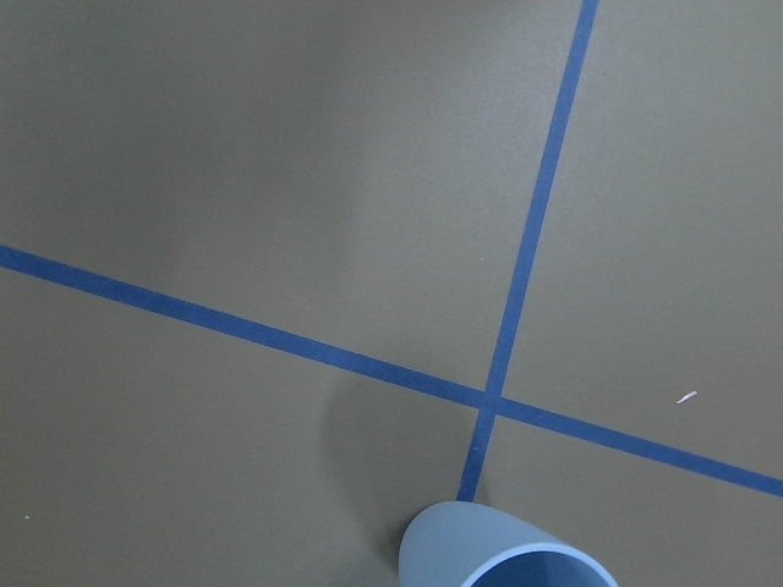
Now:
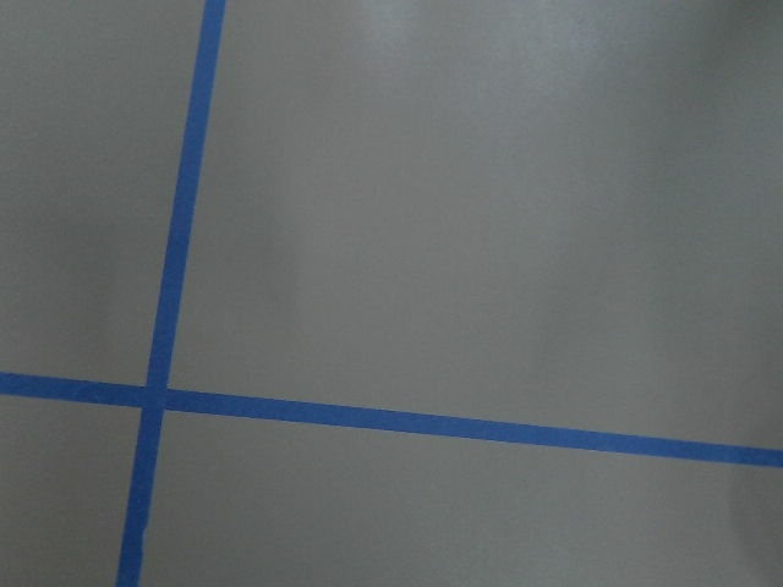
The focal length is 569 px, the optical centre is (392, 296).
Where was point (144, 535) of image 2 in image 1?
out of view
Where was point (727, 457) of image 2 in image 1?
[329, 358]
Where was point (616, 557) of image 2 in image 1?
[169, 433]
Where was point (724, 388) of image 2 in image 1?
[343, 286]
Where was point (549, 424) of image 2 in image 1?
[124, 279]
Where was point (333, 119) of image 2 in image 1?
out of view
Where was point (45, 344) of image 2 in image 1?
out of view
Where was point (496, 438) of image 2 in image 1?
[57, 279]
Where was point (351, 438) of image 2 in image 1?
out of view
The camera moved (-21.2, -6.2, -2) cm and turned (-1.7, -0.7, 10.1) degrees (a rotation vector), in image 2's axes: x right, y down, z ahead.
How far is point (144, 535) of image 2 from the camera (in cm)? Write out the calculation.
In image 1: out of view, so can't triangulate
Depth by eye ≈ 26.3 cm
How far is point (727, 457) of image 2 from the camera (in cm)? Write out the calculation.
In image 1: (329, 358)
Lens distortion: small
Corrected for the turn = (329, 358) rotated by (1.7, 0.7, -10.1) degrees = (346, 350)
Disparity in x = 346 - 727 = -381 px
Pixels from centre = 346 - 392 = -46 px
Depth = (focal length × move right - pixels from centre × move ahead) / disparity = (569 × (-21.2) - (-46) × (-2)) / (-381) = (-12062.8 - 92) / (-381) = -12154.8 / (-381) = 31.9 cm
